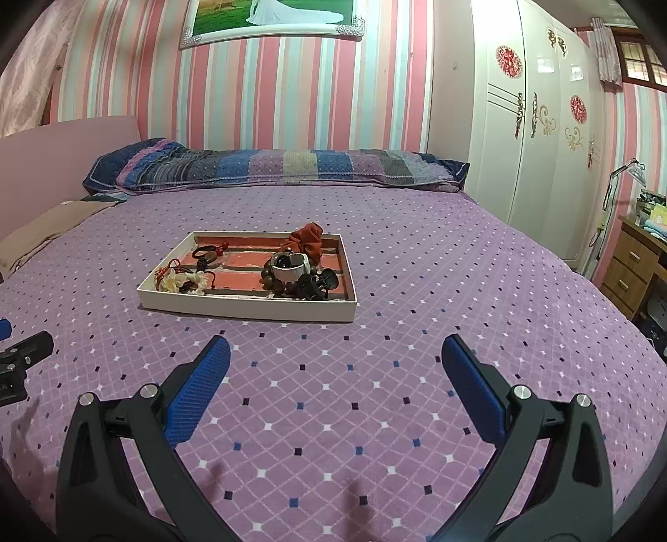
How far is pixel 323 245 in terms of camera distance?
545 mm

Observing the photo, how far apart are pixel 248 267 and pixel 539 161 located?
5.764ft

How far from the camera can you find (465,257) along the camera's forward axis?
54.4 centimetres

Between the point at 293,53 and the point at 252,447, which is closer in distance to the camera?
the point at 252,447

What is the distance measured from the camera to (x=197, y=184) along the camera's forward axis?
3.528 feet

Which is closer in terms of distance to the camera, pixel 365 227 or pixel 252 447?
pixel 252 447

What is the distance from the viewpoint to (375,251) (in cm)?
54.5

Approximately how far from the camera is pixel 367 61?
1378 millimetres

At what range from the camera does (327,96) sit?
4.912 ft

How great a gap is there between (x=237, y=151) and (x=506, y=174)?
5.391 feet

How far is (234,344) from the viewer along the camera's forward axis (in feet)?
0.93

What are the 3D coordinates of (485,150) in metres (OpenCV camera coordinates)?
(0.851, -0.638, 1.146)

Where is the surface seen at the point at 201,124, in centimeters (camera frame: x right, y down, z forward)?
(-95.9, -103.2, 149.6)

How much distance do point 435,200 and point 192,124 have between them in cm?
172.3

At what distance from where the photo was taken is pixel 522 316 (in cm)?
34.6

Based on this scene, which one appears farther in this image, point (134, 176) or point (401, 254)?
point (134, 176)

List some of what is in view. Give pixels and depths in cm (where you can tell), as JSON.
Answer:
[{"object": "wooden nightstand", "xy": [634, 267]}, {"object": "shallow white tray", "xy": [246, 309], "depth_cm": 32.4}, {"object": "striped pillow", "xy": [275, 165], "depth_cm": 112.8}, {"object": "cream flower hair tie", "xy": [172, 282]}, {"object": "rust scrunchie", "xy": [307, 239], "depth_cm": 47.3}]

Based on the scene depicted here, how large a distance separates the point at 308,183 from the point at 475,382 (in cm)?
115.2
